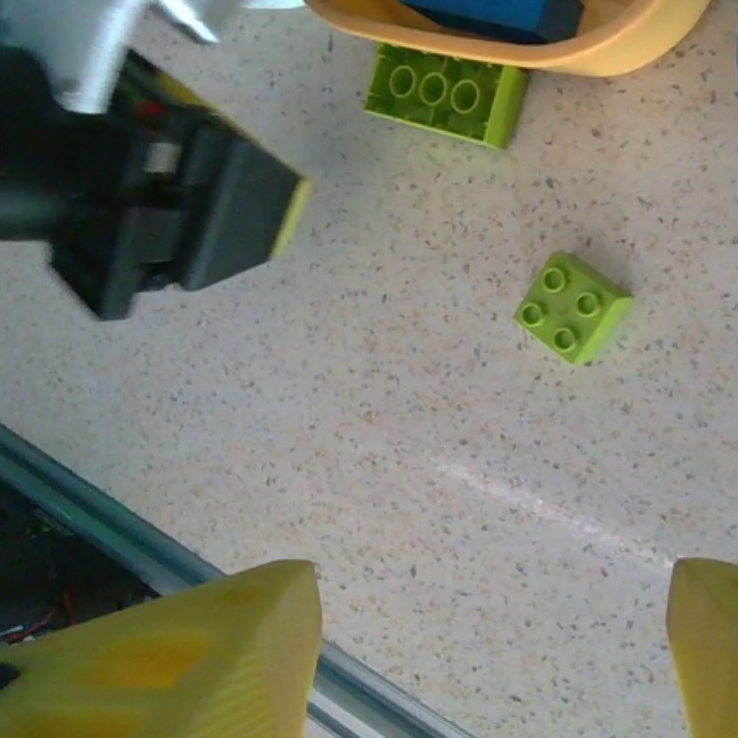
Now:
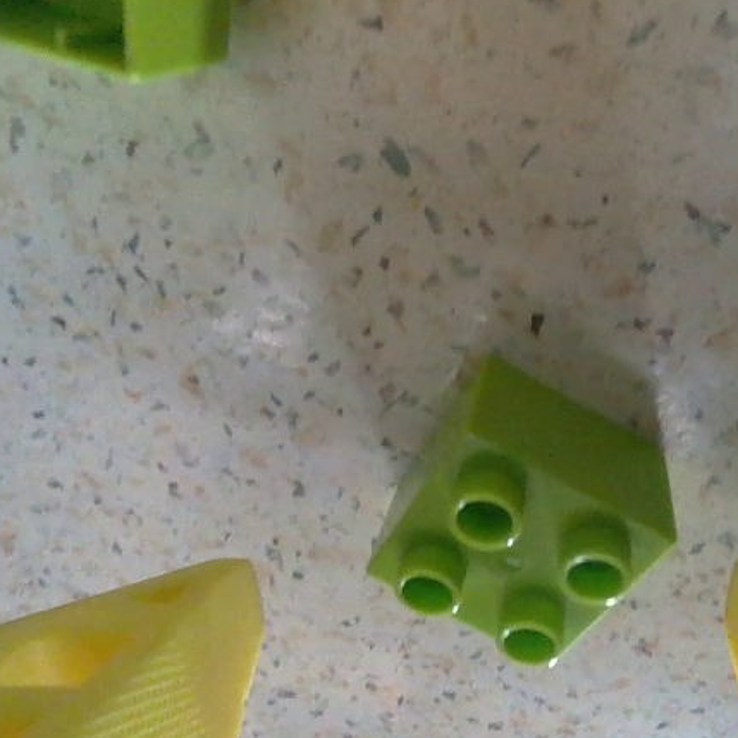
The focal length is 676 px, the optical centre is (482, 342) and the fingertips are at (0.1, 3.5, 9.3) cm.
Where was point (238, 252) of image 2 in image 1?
[494, 215]
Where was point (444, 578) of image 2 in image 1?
[536, 306]
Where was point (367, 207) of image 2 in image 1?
[538, 199]
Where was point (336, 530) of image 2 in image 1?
[505, 338]
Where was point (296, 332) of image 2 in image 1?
[507, 246]
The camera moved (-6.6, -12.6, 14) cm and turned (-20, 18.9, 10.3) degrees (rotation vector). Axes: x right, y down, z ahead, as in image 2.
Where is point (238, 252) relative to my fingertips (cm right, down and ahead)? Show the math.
In image 1: (494, 215)
Lens distortion: small
Corrected for the turn = (494, 215) rotated by (20, -18.9, -10.3) degrees = (194, -54)
Shift in y = -54 - 252 = -306 px
Pixels from centre = -54 - 342 = -396 px
Depth = (focal length * move down - pixels from centre * move ahead) / shift = (676 * (-12.6) - (-396) * 14) / (-306) = (-8517.6 - (-5544)) / (-306) = -2973.6 / (-306) = 9.7 cm
Right of the camera = (x - centre x) * depth / focal length = (238 - 482) * 9.7 / 676 = -3.5 cm
Down from the camera = (y - centre y) * depth / focal length = (252 - 342) * 9.7 / 676 = -1.3 cm
Offset = (right, down, depth) - fingertips = (-3.5, -1.3, 9.7) - (0.1, 3.5, 9.3) = (-3.6, -4.8, 0.4) cm
If I closed now, would that point be between the fingertips? no
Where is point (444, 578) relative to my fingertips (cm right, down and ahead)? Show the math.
In image 1: (536, 306)
Lens distortion: small
Corrected for the turn = (536, 306) rotated by (20, -18.9, -10.3) degrees = (271, 59)
Shift in y = 59 - 578 = -519 px
Pixels from centre = 59 - 342 = -283 px
Depth = (focal length * move down - pixels from centre * move ahead) / shift = (676 * (-12.6) - (-283) * 14) / (-519) = (-8517.6 - (-3962)) / (-519) = -4555.6 / (-519) = 8.8 cm
Right of the camera = (x - centre x) * depth / focal length = (444 - 482) * 8.8 / 676 = -0.5 cm
Down from the camera = (y - centre y) * depth / focal length = (578 - 342) * 8.8 / 676 = 3.1 cm
Offset = (right, down, depth) - fingertips = (-0.5, 3.1, 8.8) - (0.1, 3.5, 9.3) = (-0.6, -0.4, -0.5) cm
If I closed now, would that point be between the fingertips? yes
